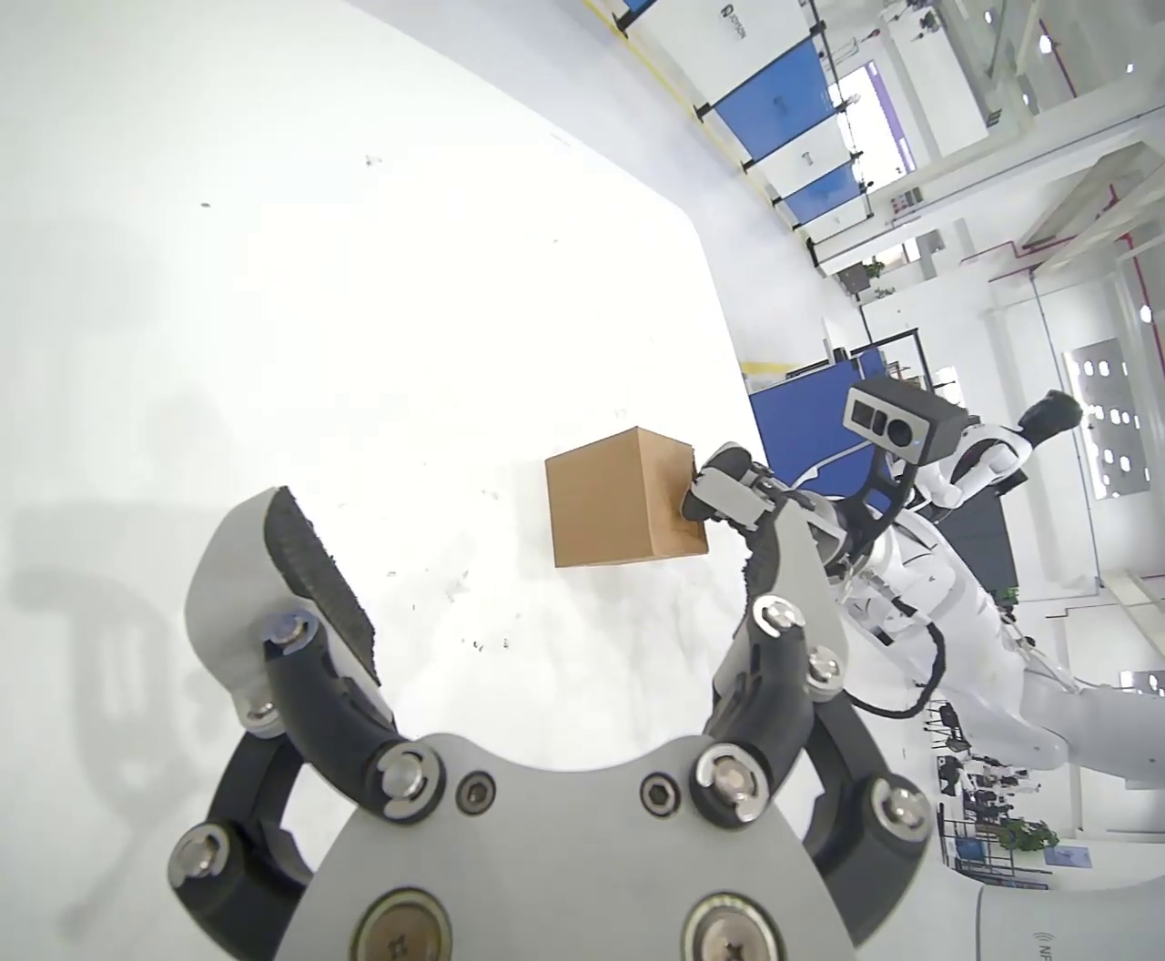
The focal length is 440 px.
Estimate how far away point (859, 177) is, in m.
4.66
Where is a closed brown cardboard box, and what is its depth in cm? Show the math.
Location: (620, 501)
Edges: (615, 434), (632, 564)
Size in pixels = sqrt((632 - 615)^2 + (564 - 434)^2) = 131 px
Real size ≈ 8.4 cm
Depth = focal length * real size / size in pixels = 440 * 8.4 / 131 = 28.2 cm
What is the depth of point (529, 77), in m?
1.85
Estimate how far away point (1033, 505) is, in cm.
532.4
